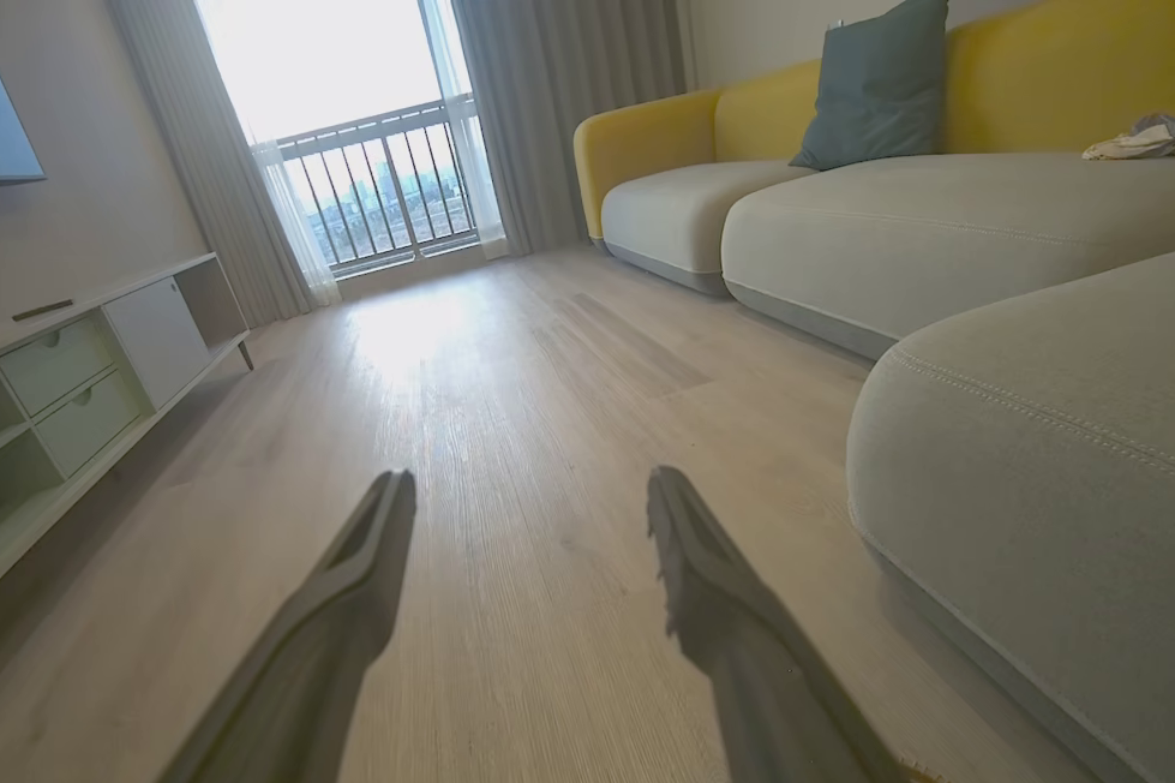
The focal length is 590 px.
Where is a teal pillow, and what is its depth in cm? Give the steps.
Pixel: (875, 121)
Edge pixels: (819, 84), (945, 86)
Span in pixels = √((945 − 819)² + (86 − 84)²) = 126 px
Physical span ≈ 35.0 cm
Distance from the camera = focal length × physical span / span in pixels = 590 × 35.0 / 126 = 163.9 cm
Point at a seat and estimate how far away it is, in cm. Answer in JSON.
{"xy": [663, 208], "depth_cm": 208.6}
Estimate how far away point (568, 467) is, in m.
1.188
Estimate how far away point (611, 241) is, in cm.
276.6
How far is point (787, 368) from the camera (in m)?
1.382
